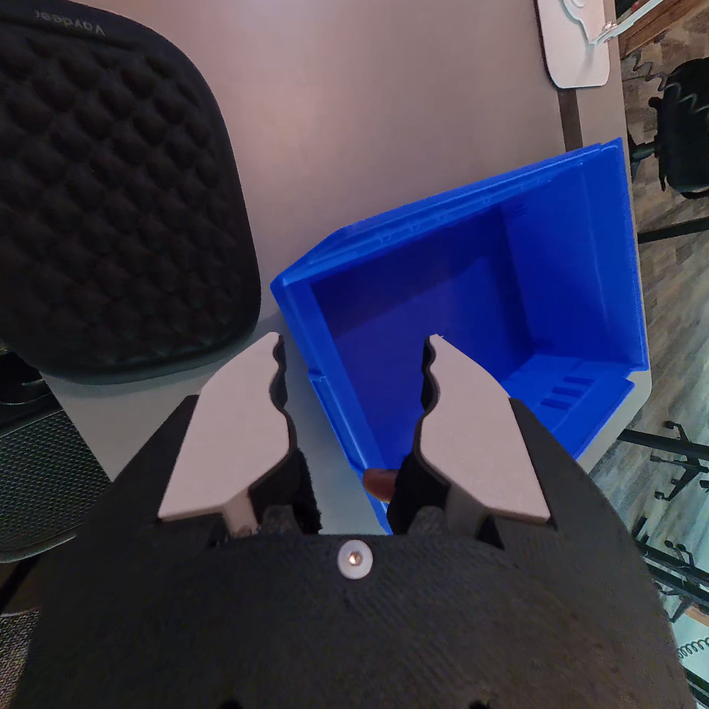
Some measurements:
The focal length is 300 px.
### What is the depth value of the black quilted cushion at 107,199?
Depth: 0.150 metres.

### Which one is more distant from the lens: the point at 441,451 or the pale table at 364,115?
The pale table at 364,115 is deeper.

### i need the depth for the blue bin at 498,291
Depth: 0.331 metres.

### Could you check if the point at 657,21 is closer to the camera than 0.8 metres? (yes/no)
No.

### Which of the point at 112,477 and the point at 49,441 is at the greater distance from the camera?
The farther one is the point at 49,441.

